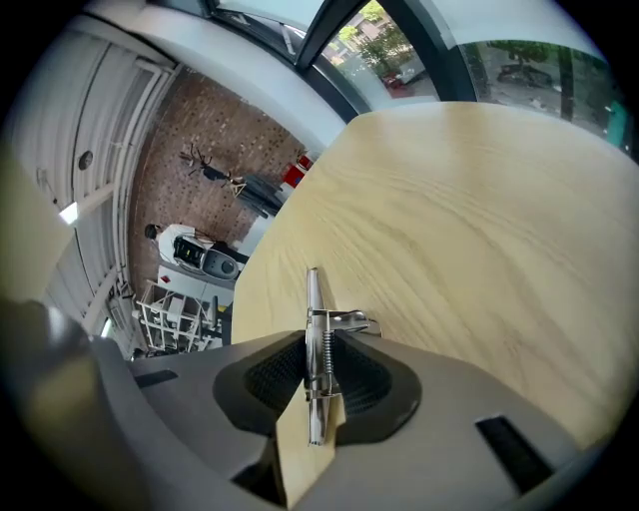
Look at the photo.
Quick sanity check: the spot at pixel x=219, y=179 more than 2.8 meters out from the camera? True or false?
False
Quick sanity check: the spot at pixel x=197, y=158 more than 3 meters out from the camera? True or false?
False
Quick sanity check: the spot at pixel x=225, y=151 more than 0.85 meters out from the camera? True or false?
True
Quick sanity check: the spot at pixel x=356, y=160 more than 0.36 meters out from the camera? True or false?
False
